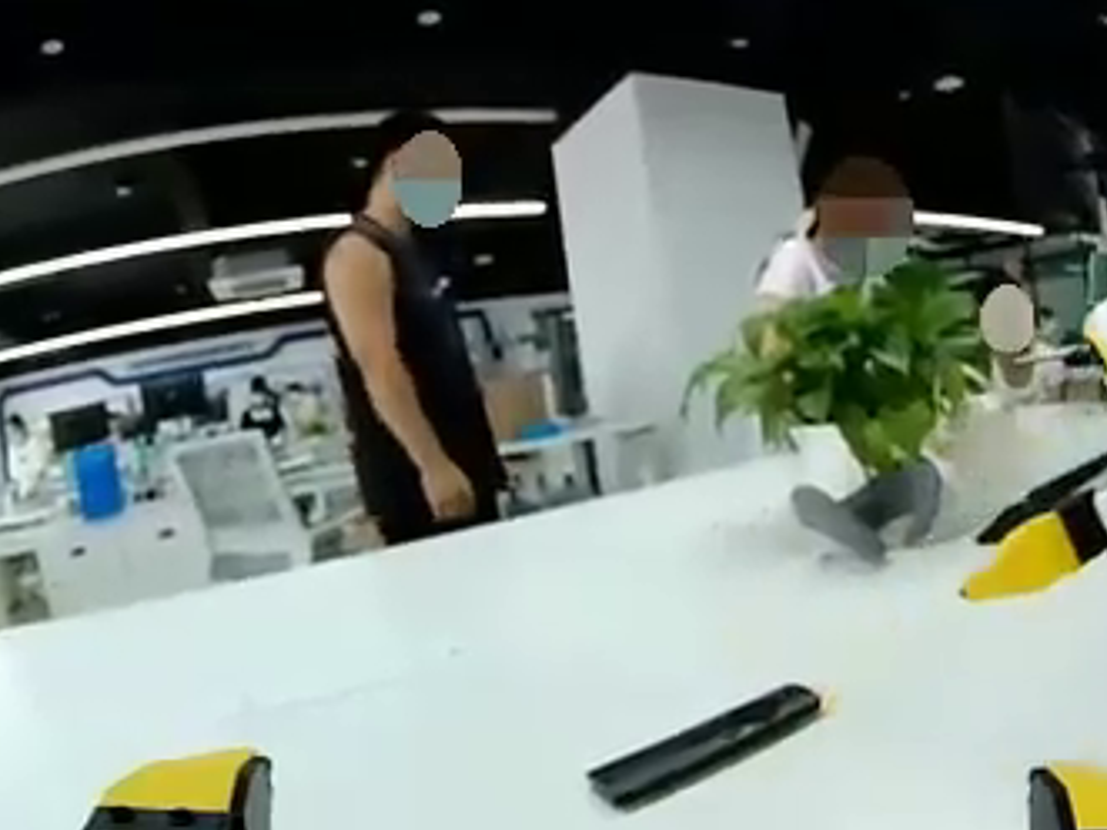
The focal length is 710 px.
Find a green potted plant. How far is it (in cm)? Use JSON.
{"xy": [871, 359], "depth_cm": 74.9}
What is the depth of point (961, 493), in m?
0.745
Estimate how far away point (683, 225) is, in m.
3.171
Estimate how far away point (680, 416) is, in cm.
303.9
